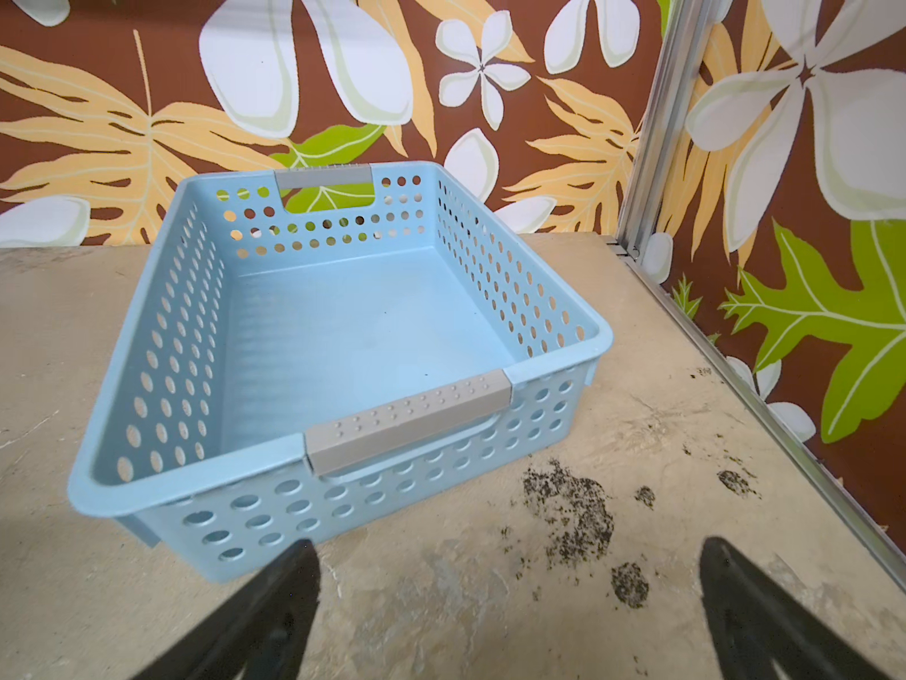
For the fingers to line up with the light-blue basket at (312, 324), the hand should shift 0.156 m left.
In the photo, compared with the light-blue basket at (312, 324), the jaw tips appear lower.
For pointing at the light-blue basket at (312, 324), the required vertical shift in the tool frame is down.
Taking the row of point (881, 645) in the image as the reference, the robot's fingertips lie above it.
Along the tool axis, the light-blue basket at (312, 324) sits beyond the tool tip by 0.215 m.
